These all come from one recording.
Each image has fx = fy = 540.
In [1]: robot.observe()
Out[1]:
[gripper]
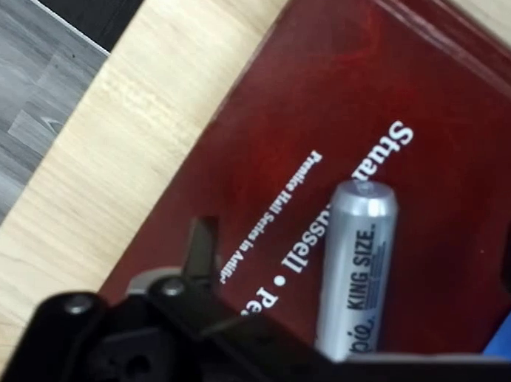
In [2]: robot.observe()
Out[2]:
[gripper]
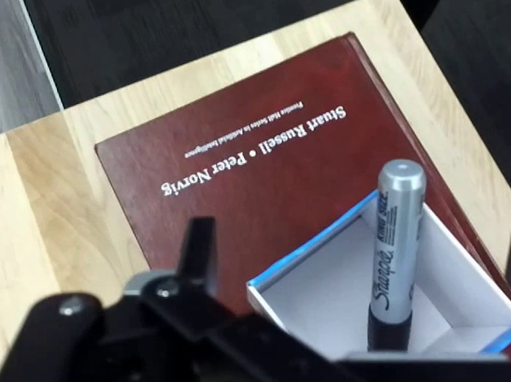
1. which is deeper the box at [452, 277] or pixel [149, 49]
pixel [149, 49]
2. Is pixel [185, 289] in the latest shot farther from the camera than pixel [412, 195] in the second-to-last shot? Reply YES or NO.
NO
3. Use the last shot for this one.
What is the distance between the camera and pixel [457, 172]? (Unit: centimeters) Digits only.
39.6
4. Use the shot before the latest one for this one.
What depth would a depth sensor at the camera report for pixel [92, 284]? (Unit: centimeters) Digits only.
24.1
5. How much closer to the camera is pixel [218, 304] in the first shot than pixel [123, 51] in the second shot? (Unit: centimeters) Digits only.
125.0
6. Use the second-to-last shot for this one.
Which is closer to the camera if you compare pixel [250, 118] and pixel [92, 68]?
pixel [250, 118]
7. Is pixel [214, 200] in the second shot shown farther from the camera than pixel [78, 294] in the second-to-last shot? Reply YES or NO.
YES
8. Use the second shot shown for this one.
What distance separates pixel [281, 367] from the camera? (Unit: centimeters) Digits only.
8.6
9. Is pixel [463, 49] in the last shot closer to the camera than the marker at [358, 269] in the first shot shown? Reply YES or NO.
NO
